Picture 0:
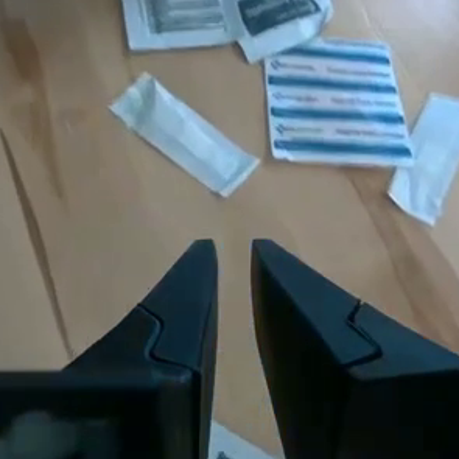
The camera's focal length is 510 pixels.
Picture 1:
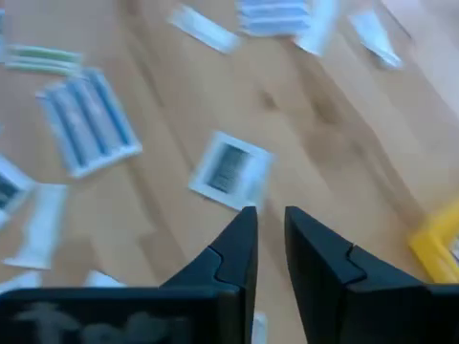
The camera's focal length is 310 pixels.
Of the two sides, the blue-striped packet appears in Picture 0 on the right.
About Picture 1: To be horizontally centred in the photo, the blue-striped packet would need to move right.
